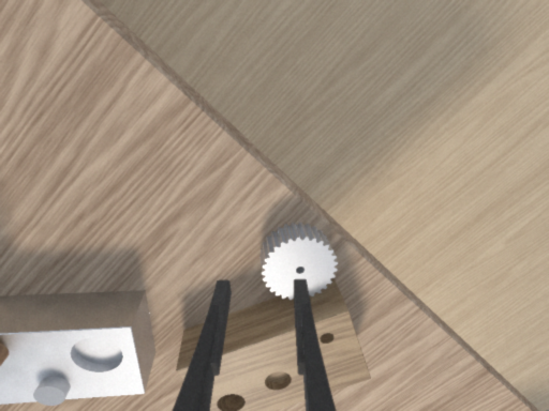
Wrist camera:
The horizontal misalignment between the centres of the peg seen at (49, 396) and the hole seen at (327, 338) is 7.5 in.
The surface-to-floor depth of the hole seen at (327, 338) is 0.3 in.
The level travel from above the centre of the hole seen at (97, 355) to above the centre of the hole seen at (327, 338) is 6.1 in.
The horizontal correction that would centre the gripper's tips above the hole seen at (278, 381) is 4.6 in.
